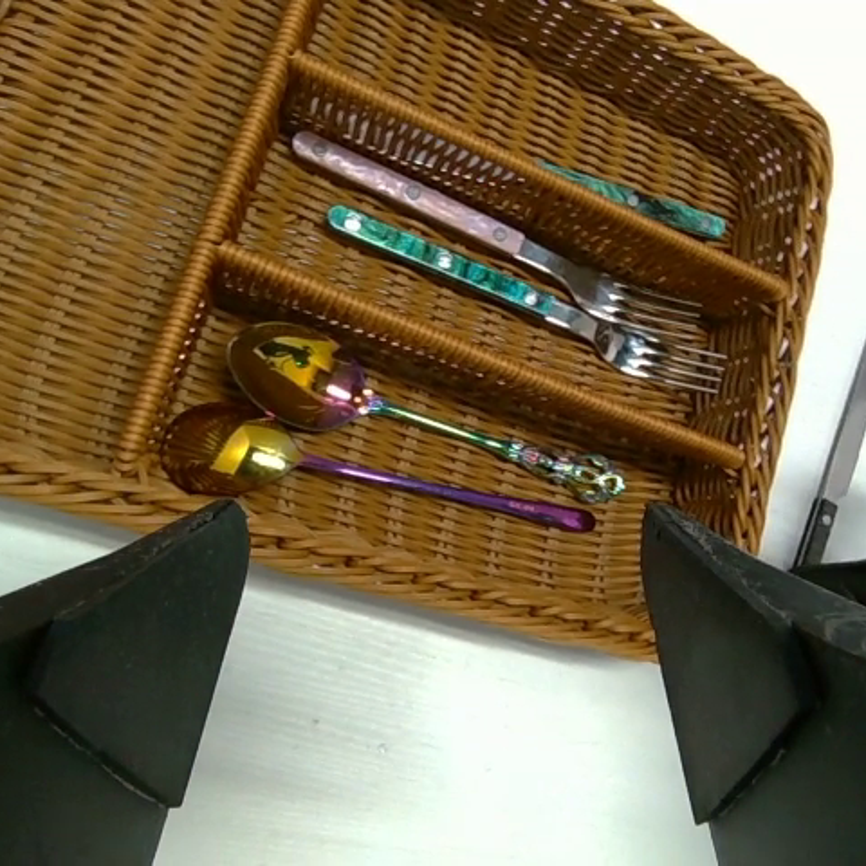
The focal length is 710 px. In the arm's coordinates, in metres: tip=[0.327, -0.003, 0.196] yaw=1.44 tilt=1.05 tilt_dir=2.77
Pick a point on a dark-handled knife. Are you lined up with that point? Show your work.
Dark-handled knife: pixel (859, 405)
Where the gripper would land, going straight down: (304, 519)
Offset right in the picture ≈ 0.340 m
Offset up in the picture ≈ 0.073 m
Picture right, in the arm's axes = (cos(yaw), sin(yaw)) = (cos(1.44), sin(1.44)) = (0.130, 0.991)
Picture up, in the arm's axes = (-sin(yaw), cos(yaw)) = (-0.991, 0.130)
Move = offset right × picture right + offset up × picture up = 0.340 × (0.130, 0.991) + 0.073 × (-0.991, 0.130) = (-0.028, 0.346) m
New position = tip + move = (0.327, -0.003) + (-0.028, 0.346) = (0.299, 0.343) m
Length of the move = √((-0.028)² + 0.346²) = 0.347 m
Lined up (within 0.02 m)? 0.347 ≥ 0.02, so no
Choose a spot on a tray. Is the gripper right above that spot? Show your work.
Tray: pixel (116, 208)
Where the gripper would land, going straight down: (304, 519)
Offset right in the picture ≈ -0.083 m
Offset up in the picture ≈ 0.130 m
Picture right, in the arm's axes = (cos(yaw), sin(yaw)) = (cos(1.44), sin(1.44)) = (0.130, 0.991)
Picture up, in the arm's axes = (-sin(yaw), cos(yaw)) = (-0.991, 0.130)
Move = offset right × picture right + offset up × picture up = -0.083 × (0.130, 0.991) + 0.130 × (-0.991, 0.130) = (-0.140, -0.065) m
New position = tip + move = (0.327, -0.003) + (-0.140, -0.065) = (0.187, -0.068) m
Length of the move = √((-0.140)² + (-0.065)²) = 0.154 m
Lined up (within 0.02 m)? 0.154 ≥ 0.02, so no
